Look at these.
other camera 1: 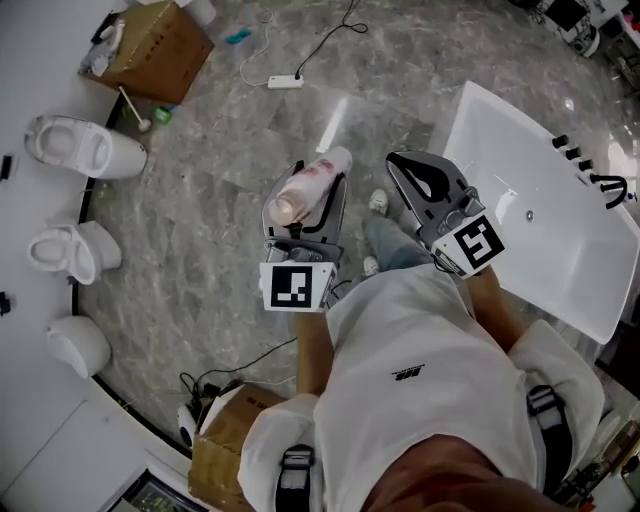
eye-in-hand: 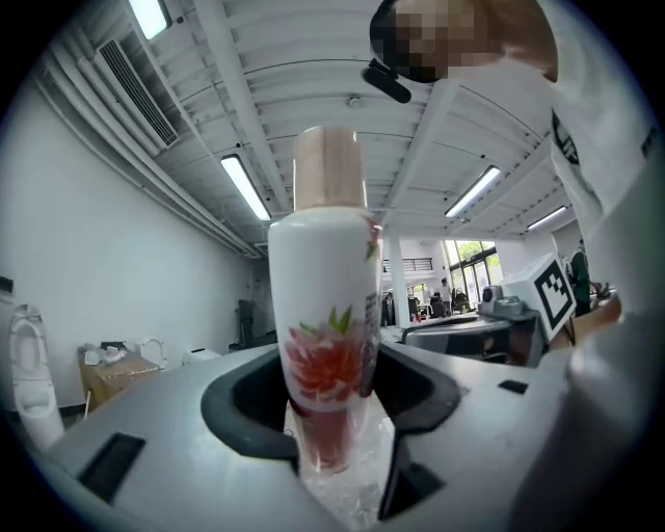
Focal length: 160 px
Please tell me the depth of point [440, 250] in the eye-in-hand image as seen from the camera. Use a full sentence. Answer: In camera coordinates, point [440, 250] in the eye-in-hand image has a depth of 5.27 m.
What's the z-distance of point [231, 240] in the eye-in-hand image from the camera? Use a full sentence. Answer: In camera coordinates, point [231, 240] in the eye-in-hand image has a depth of 2.84 m.
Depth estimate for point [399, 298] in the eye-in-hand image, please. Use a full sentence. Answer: In camera coordinates, point [399, 298] in the eye-in-hand image has a depth of 2.99 m.
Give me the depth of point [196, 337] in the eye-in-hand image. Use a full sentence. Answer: The scene depth at point [196, 337] in the eye-in-hand image is 2.10 m.
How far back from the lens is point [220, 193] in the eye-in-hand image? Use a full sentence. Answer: The range from the camera to point [220, 193] in the eye-in-hand image is 2.05 m.
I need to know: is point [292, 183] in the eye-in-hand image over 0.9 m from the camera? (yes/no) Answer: Yes.
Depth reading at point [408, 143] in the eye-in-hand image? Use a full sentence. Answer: From where the picture was taken, point [408, 143] in the eye-in-hand image is about 1.48 m away.
